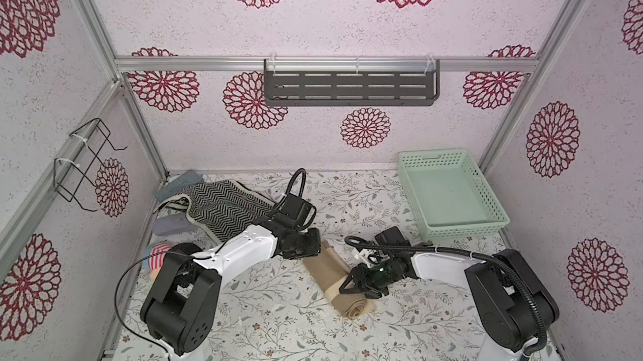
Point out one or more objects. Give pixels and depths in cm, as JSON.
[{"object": "mint green plastic basket", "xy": [449, 195], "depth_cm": 117.6}, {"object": "lilac pencil case", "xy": [169, 224], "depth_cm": 107.3}, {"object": "grey blue eraser block", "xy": [190, 178], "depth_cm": 118.6}]
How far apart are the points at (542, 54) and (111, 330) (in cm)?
139.5
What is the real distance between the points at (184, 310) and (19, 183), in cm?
46.7
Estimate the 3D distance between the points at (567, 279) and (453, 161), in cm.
51.9
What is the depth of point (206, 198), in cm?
112.8
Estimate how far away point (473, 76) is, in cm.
100.3
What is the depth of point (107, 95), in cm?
91.5
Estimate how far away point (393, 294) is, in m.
0.94
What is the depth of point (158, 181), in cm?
126.4
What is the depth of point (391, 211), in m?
1.13
